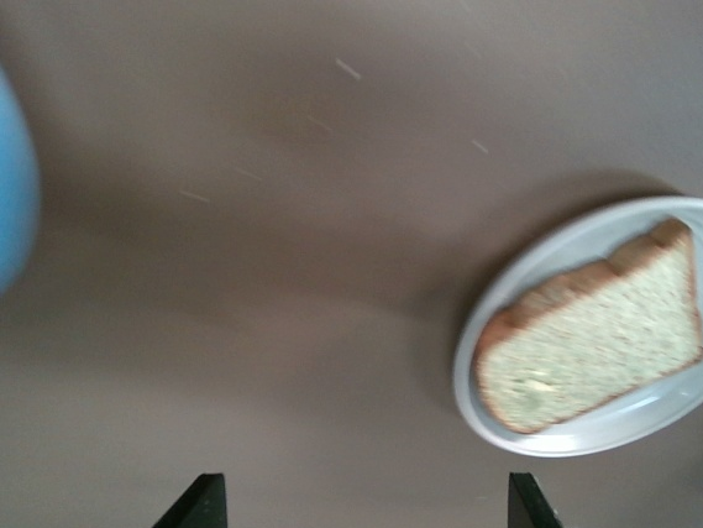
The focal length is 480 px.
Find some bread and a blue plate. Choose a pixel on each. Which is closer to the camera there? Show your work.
Bread: at (610, 327), depth ≈ 30.1 cm
Blue plate: at (20, 191), depth ≈ 18.4 cm
Depths: 18.4 < 30.1
Closer: blue plate
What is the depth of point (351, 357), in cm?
29.8
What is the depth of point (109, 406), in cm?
28.8
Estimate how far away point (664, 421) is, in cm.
35.5
